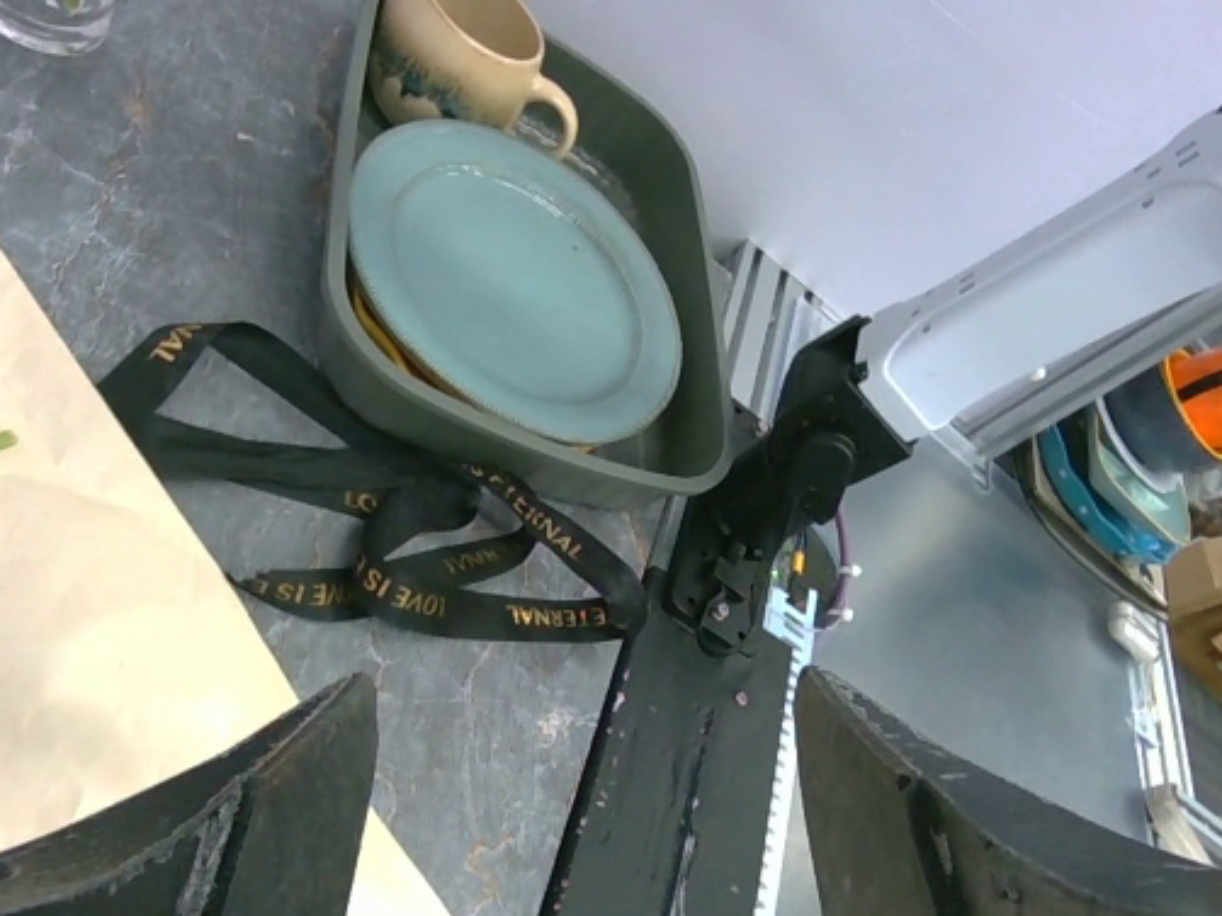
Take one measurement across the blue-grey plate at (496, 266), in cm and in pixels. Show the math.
True span ≈ 21.7 cm
Edge pixels: (374, 142), (651, 419)
Span in pixels = sqrt((651 - 374)^2 + (419 - 142)^2) = 392 px
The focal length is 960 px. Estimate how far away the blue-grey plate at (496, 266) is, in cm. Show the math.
Distance = focal length * true span / span in pixels = 960 * 21.7 / 392 = 53.1 cm
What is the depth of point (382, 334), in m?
0.49
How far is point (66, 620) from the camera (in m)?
0.37
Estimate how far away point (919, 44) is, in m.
0.68
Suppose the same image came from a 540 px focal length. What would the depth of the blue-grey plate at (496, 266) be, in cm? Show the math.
Distance = focal length * true span / span in pixels = 540 * 21.7 / 392 = 29.9 cm
